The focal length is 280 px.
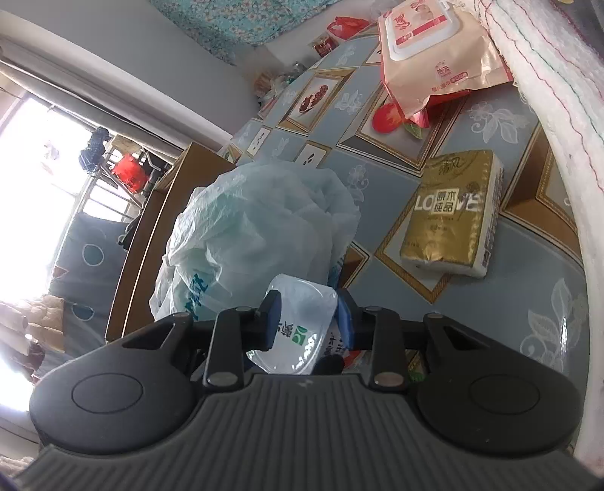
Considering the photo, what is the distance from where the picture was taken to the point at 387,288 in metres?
0.197

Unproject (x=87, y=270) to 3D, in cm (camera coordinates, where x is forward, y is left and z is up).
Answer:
(191.6, 185.7, -34.7)

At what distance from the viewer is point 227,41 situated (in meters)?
1.523

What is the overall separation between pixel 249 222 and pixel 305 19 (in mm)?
1730

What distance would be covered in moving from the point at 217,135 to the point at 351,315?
1757 millimetres

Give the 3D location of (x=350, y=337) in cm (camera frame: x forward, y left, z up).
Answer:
(9.5, -1.7, -3.8)

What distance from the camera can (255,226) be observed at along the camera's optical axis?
8.08 inches

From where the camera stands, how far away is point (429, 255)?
0.509 ft

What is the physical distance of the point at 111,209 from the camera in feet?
7.358

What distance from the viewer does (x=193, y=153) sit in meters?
0.403

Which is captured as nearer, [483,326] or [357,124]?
[483,326]

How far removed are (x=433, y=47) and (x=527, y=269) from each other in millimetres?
188

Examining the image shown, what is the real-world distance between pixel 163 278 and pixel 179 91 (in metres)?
1.550

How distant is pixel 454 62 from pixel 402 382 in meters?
0.230

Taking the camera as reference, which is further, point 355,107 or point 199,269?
point 355,107

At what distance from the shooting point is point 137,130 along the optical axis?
1450mm

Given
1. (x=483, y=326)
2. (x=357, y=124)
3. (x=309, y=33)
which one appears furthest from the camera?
(x=309, y=33)

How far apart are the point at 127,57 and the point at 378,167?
1.722 metres

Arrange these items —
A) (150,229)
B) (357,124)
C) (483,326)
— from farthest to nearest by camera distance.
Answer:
(150,229) → (357,124) → (483,326)

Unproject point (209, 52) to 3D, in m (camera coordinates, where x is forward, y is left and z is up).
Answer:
(1.585, 0.630, 1.214)

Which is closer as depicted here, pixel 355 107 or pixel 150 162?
pixel 355 107

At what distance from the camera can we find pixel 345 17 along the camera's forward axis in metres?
1.264

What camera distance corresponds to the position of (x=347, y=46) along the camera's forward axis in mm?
438
